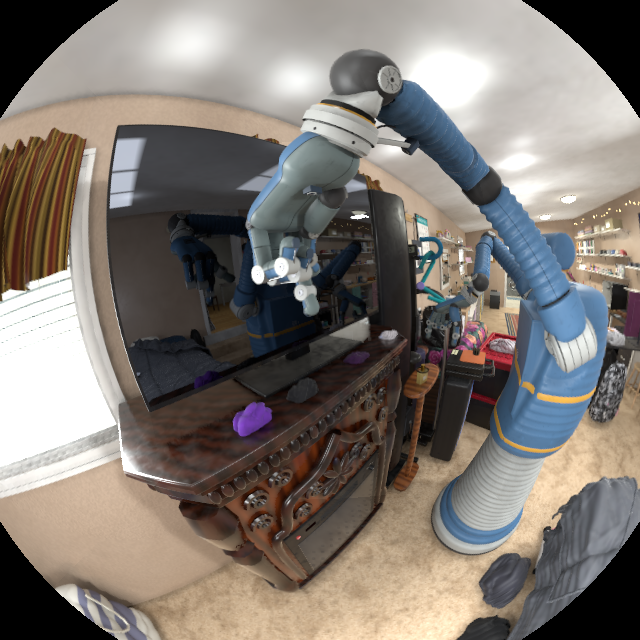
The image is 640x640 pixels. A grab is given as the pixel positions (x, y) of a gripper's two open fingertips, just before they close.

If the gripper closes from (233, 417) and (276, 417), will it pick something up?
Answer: Yes

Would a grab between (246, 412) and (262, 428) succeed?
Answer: Yes

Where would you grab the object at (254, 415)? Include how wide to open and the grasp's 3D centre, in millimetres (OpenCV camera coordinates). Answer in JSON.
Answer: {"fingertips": [[231, 421], [274, 419]], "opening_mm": 88, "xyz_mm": [-130, 192, 392]}

